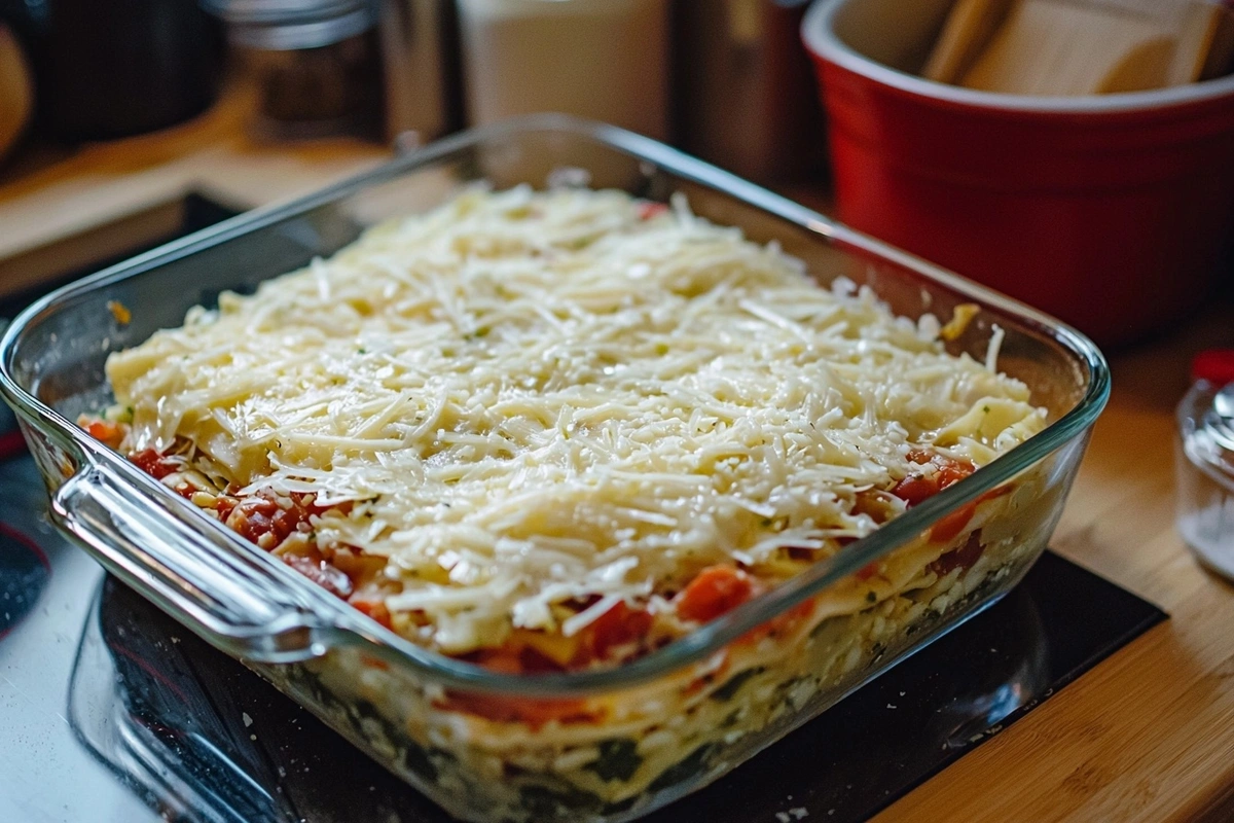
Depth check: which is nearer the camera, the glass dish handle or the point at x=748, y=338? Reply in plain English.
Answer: Between the point at x=748, y=338 and the glass dish handle, the nearer to the camera turns out to be the glass dish handle.
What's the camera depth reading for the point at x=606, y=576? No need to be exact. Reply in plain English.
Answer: The picture puts the point at x=606, y=576 at a depth of 527 mm.
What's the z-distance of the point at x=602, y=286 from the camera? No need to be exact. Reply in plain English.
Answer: The range from the camera to the point at x=602, y=286 is 688 mm.
